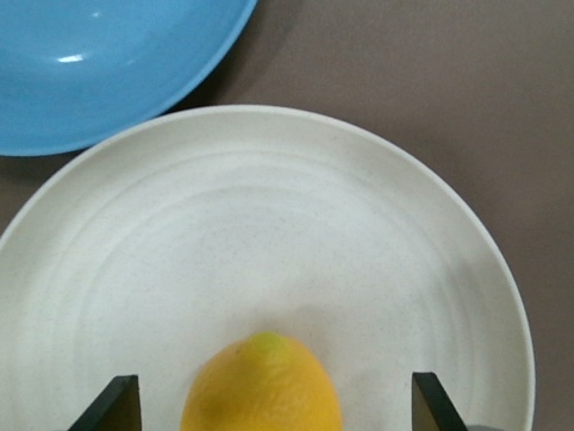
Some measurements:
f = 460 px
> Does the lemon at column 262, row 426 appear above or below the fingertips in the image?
below
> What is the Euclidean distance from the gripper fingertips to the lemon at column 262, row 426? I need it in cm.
1.6cm
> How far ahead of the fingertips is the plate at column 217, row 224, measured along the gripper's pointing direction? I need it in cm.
3.8cm
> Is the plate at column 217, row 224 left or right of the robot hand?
left
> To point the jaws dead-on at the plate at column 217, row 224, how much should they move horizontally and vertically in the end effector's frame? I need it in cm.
2.7cm to the left / 5.1cm up
